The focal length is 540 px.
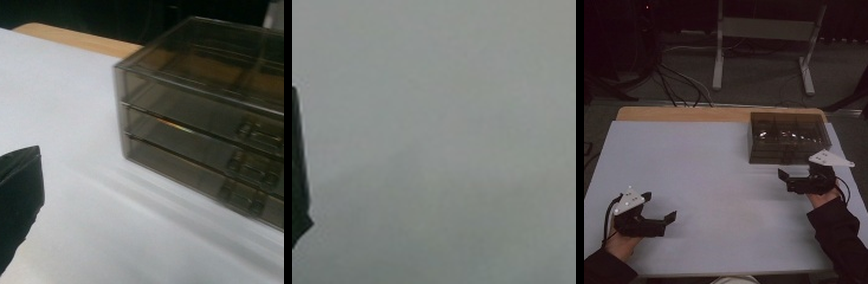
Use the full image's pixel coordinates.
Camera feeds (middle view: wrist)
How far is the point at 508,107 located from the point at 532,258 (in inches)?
2.22

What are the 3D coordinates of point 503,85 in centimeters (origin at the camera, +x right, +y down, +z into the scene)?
(2.6, -2.1, 19.5)

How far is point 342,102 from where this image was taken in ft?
0.61

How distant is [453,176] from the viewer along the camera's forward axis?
0.562 feet

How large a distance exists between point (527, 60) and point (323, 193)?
90mm

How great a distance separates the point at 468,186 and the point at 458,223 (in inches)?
0.52

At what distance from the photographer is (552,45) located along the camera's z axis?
0.21m

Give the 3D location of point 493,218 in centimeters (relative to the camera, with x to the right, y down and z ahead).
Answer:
(1.8, 2.3, 16.3)

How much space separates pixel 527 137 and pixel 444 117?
2.9 centimetres

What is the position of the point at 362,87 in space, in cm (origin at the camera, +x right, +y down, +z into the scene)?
(-2.4, -1.9, 19.1)

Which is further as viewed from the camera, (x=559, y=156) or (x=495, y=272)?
(x=559, y=156)

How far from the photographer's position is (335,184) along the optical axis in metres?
0.17

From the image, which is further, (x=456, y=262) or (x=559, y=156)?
(x=559, y=156)

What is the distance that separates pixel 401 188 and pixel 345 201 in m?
0.02

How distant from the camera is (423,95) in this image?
19.1cm

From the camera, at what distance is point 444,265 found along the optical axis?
6.08 inches

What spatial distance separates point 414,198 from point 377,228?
0.01m

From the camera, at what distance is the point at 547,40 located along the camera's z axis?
211mm

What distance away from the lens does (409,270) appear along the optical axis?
0.503 ft

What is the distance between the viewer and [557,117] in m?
0.19
